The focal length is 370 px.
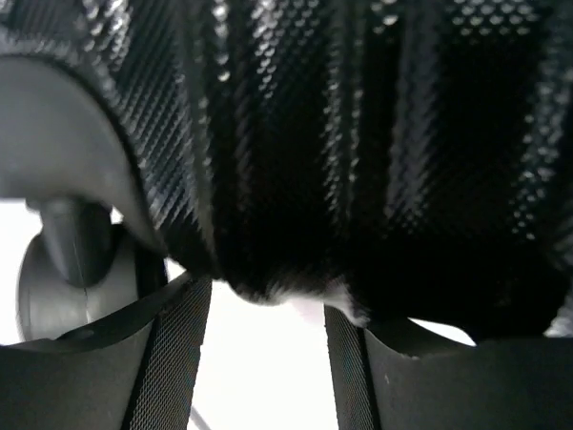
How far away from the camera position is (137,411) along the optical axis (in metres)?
0.072

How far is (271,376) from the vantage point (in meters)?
0.326

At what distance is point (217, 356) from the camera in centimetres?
33.9

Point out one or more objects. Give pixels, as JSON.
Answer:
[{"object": "wheel", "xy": [68, 267]}]

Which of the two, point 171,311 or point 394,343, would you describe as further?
point 171,311

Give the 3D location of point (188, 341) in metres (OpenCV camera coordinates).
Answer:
(-0.029, 0.037, 0.109)

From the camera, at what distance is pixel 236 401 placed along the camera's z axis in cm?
34.7

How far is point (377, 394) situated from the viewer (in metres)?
0.063

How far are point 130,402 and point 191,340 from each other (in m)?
0.043

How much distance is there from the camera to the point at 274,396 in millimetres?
330

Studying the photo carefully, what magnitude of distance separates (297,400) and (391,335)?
0.285m

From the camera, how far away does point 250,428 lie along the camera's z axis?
35.1cm

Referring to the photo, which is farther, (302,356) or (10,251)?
(10,251)

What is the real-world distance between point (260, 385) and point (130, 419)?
11.30 inches

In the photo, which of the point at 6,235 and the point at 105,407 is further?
the point at 6,235

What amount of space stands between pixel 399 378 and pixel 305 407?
308mm

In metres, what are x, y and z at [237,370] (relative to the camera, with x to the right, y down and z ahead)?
(-0.044, 0.142, 0.336)

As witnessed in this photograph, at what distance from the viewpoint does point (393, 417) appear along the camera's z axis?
0.060m
